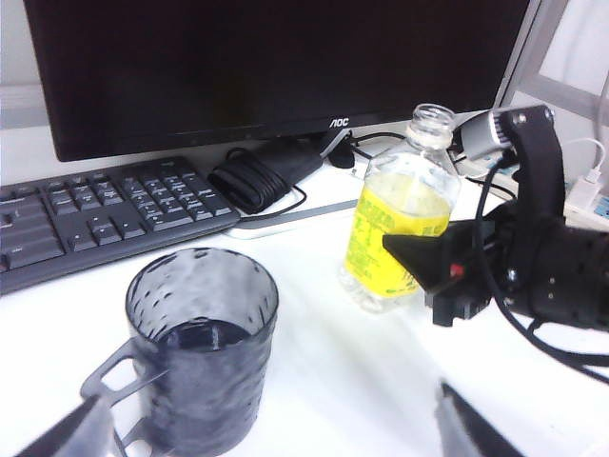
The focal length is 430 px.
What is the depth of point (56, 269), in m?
0.329
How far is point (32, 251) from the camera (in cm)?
32.9
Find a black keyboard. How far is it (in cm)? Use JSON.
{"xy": [67, 224], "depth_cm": 35.9}
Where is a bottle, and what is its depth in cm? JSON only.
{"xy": [409, 195], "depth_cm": 29.8}
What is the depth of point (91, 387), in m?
0.188
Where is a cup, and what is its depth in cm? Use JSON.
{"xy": [202, 305], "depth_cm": 26.9}
